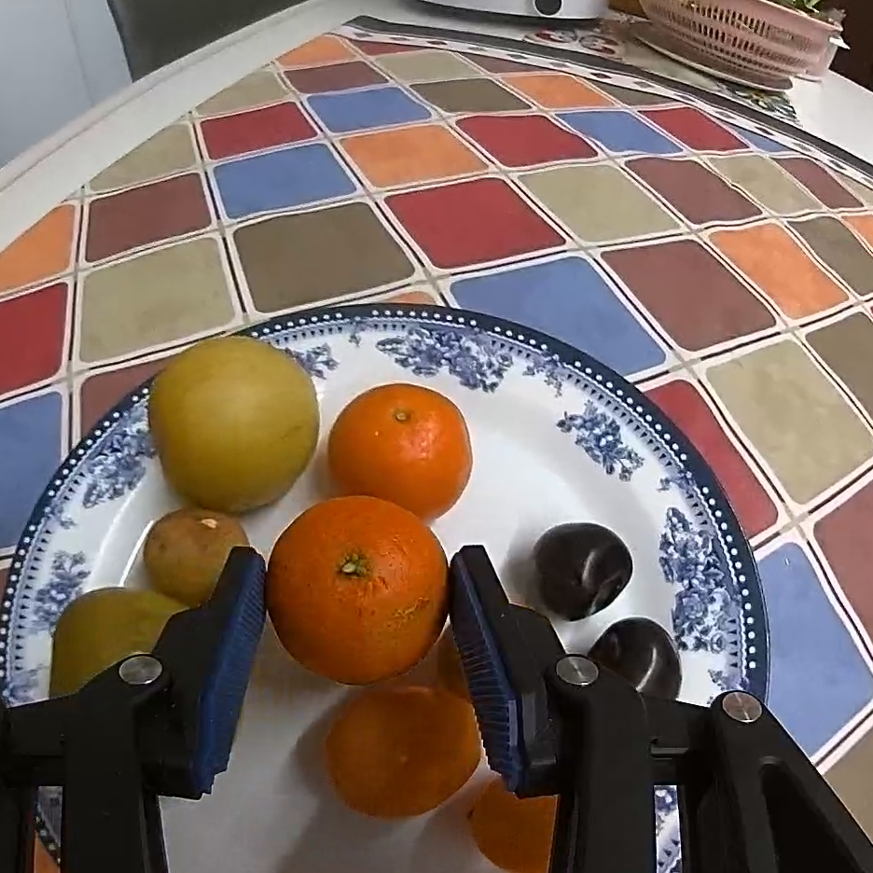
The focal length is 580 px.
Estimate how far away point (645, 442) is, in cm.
16.4
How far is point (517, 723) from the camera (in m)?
0.070
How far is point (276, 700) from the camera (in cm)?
13.4
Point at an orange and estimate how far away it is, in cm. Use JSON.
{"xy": [355, 575], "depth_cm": 10.7}
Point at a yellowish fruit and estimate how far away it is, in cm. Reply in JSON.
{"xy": [231, 410], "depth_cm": 14.2}
